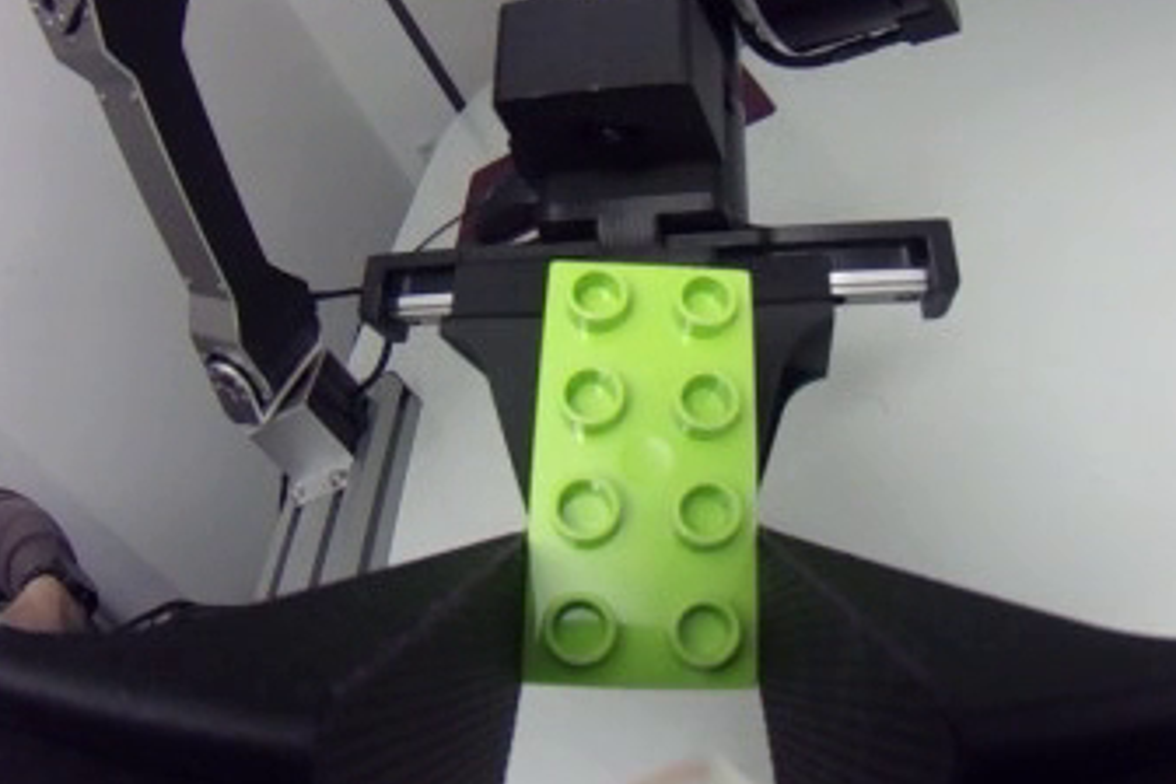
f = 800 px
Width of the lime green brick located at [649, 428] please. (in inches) 1.3
